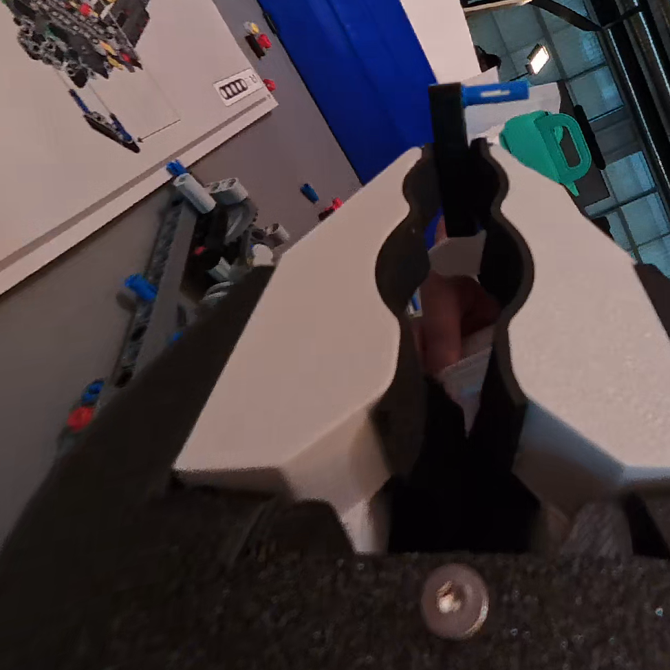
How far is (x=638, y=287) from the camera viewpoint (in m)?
0.083

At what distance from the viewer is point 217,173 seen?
27.8 centimetres

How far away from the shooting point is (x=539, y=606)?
0.173ft

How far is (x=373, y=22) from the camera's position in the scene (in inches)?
15.67

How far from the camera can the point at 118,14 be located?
24.3cm

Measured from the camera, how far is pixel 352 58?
1.386 ft

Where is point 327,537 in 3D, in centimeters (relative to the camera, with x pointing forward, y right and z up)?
(6.5, 0.1, -2.0)

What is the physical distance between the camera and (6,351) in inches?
6.37

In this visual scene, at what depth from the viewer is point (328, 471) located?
0.072m

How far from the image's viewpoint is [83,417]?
6.54 inches
